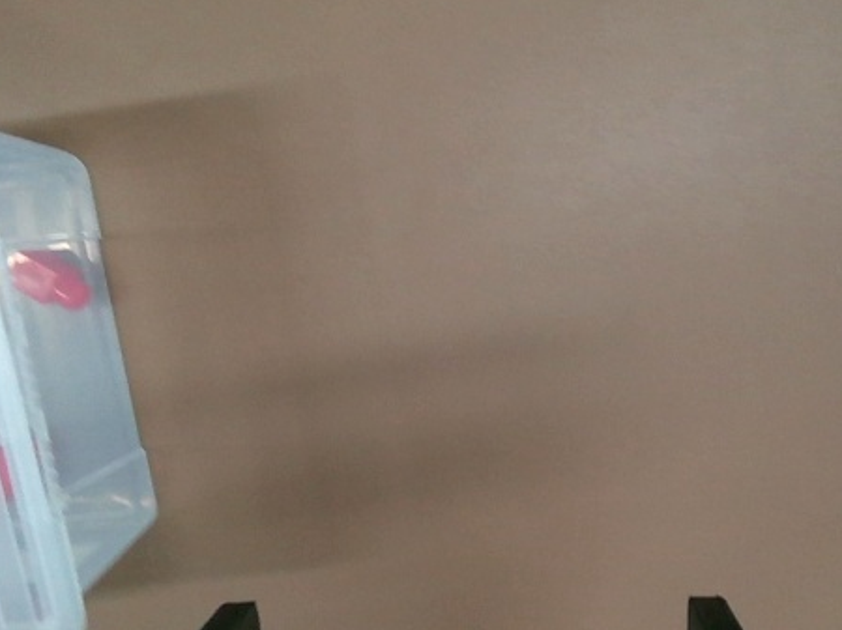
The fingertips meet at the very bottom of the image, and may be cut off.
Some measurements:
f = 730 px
my fingertips and the box @ x=34, y=466: how far apart?
Answer:
41.5 cm, roughly.
